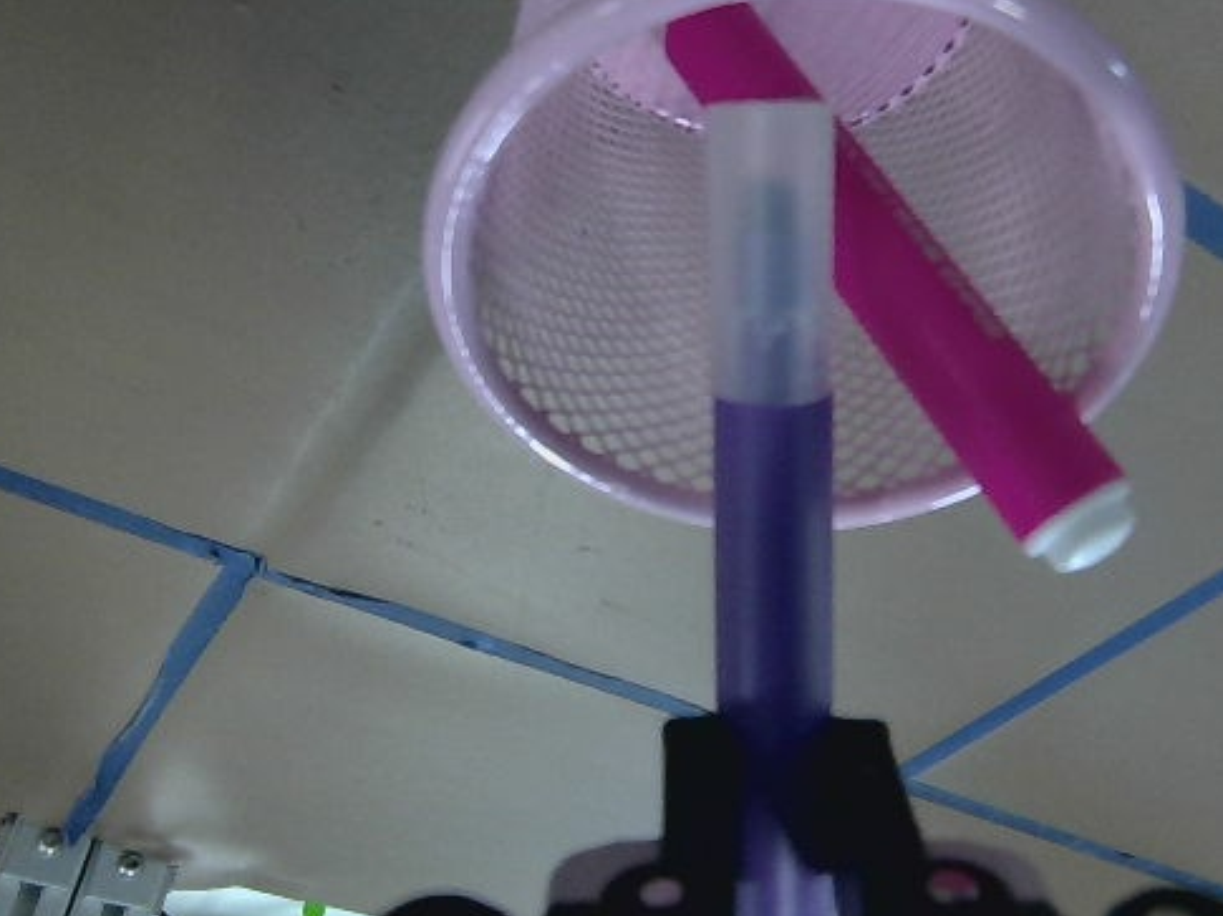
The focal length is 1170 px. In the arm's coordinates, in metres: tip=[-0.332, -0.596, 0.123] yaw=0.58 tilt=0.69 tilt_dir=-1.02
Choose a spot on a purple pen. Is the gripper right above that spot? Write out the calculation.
Purple pen: pixel (772, 584)
Where the gripper would land: (787, 780)
Offset right in the picture: about -0.004 m
Offset up in the picture: about 0.032 m
Picture right, in the arm's axes = (cos(yaw), sin(yaw)) = (cos(0.58), sin(0.58)) = (0.836, 0.548)
Picture up, in the arm's axes = (-sin(yaw), cos(yaw)) = (-0.548, 0.836)
Move = offset right * picture right + offset up * picture up = -0.004 * (0.836, 0.548) + 0.032 * (-0.548, 0.836) = (-0.021, 0.025) m
New position = tip + move = (-0.332, -0.596) + (-0.021, 0.025) = (-0.353, -0.571) m
Distance to move = sqrt((-0.021)^2 + 0.025^2) = 0.033 m
Lined up (within 0.02 m)? 0.033 >= 0.02, so no
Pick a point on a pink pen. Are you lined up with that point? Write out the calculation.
Pink pen: pixel (919, 329)
Where the gripper would land: (787, 780)
Offset right in the picture: about 0.015 m
Offset up in the picture: about 0.050 m
Picture right, in the arm's axes = (cos(yaw), sin(yaw)) = (cos(0.58), sin(0.58)) = (0.836, 0.548)
Picture up, in the arm's axes = (-sin(yaw), cos(yaw)) = (-0.548, 0.836)
Move = offset right * picture right + offset up * picture up = 0.015 * (0.836, 0.548) + 0.050 * (-0.548, 0.836) = (-0.015, 0.050) m
New position = tip + move = (-0.332, -0.596) + (-0.015, 0.050) = (-0.347, -0.546) m
Distance to move = sqrt((-0.015)^2 + 0.050^2) = 0.052 m
Lined up (within 0.02 m)? 0.052 >= 0.02, so no
